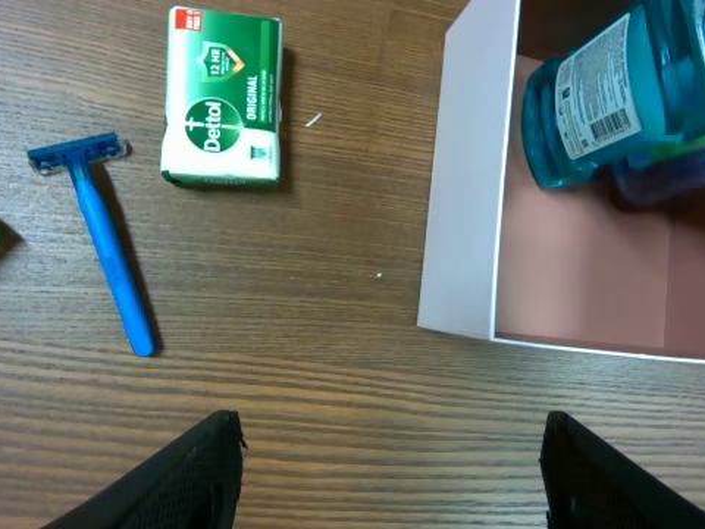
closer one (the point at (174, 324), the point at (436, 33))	point at (174, 324)
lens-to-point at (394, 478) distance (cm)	27.7
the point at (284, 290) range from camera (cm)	27.3
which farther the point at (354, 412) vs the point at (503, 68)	point at (354, 412)
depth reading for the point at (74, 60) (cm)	26.0
